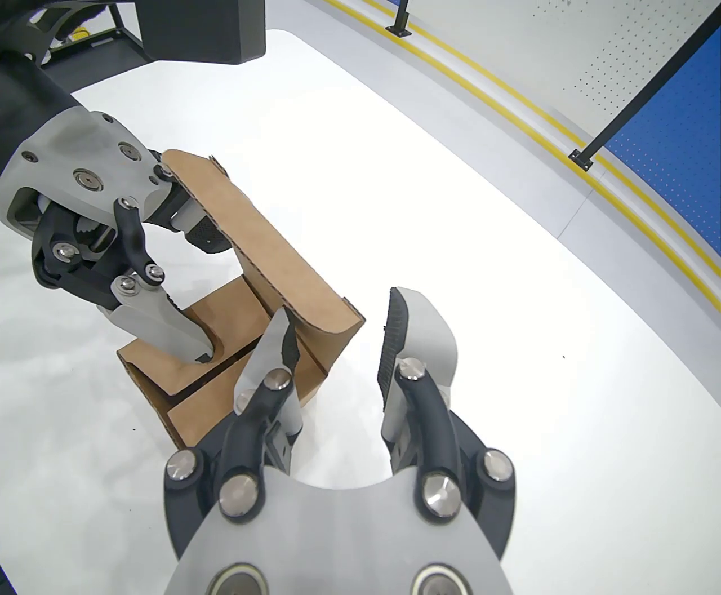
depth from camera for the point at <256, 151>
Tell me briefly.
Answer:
Estimated at 31.8 centimeters.
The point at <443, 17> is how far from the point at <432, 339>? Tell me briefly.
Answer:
Straight line: 227.7 centimeters.
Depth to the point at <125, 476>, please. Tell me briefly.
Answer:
Maybe 19.1 centimeters.
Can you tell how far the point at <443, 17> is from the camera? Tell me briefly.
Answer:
146.5 centimeters from the camera.
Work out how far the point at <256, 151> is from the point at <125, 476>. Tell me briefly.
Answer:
Best guess: 33.2 centimeters.
